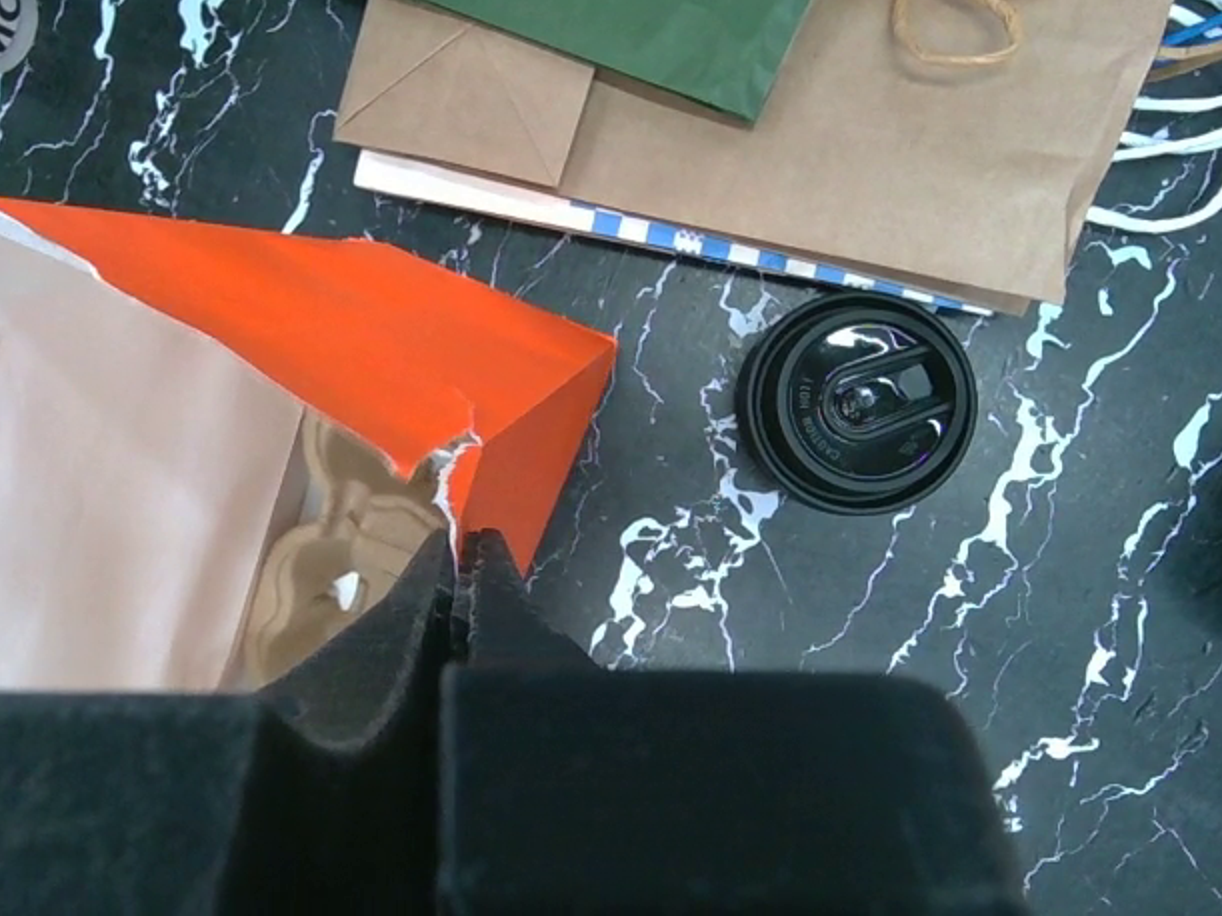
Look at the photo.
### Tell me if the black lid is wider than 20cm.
No.

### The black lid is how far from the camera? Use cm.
Approximately 33.2cm.

